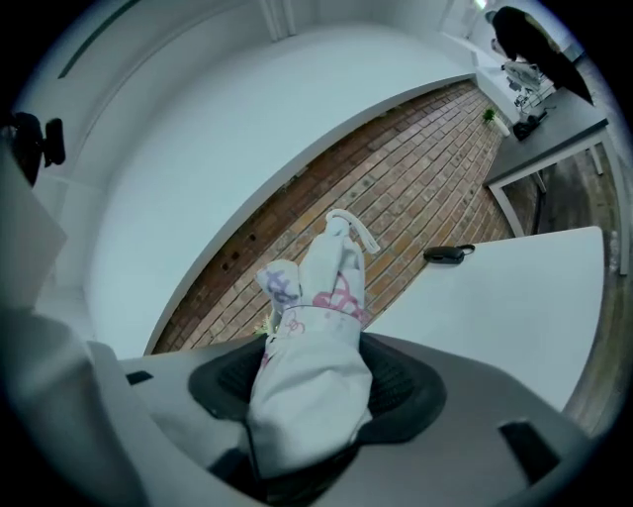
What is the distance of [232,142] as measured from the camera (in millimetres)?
498

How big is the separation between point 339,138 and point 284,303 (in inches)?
29.16

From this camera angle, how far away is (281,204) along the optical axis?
24.39 inches

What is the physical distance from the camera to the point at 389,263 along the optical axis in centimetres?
58.5

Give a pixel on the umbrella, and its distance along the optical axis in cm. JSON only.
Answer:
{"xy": [321, 287], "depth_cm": 8.5}

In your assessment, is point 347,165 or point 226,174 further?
point 347,165

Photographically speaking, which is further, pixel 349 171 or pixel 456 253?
pixel 349 171

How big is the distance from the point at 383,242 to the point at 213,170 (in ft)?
2.521

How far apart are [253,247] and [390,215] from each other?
60.4cm

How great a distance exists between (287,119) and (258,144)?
6.54 inches

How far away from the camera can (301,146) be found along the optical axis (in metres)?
0.484

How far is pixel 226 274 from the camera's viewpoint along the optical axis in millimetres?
621

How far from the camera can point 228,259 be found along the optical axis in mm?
623

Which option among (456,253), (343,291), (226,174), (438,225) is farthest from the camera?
(438,225)

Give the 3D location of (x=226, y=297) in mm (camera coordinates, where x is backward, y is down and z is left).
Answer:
(-617, 190, 421)

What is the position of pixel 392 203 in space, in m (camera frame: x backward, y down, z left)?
(-0.596, -0.231, -0.327)

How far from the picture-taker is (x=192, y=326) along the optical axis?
2.035ft

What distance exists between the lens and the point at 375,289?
0.584 meters
